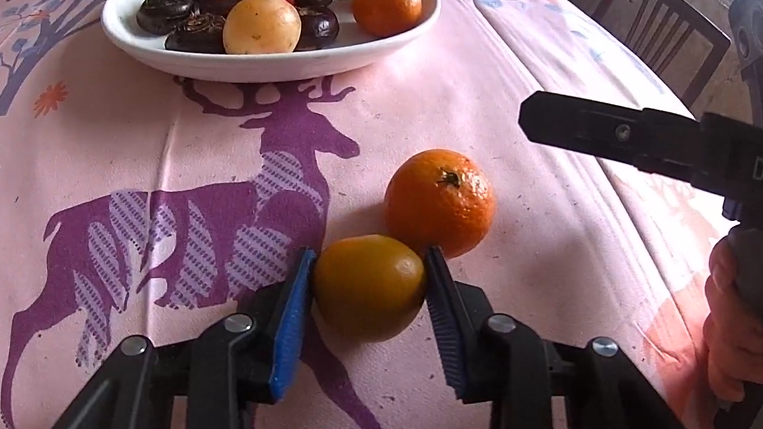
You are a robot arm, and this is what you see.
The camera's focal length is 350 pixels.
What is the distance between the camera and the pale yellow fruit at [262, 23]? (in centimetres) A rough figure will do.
Around 16 centimetres
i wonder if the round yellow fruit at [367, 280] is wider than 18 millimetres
Yep
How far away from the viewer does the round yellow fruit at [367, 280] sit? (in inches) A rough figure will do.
Around 4 inches
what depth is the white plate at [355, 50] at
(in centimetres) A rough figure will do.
Around 17 centimetres
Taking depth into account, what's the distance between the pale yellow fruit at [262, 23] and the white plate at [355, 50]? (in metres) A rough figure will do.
Around 0.05 metres
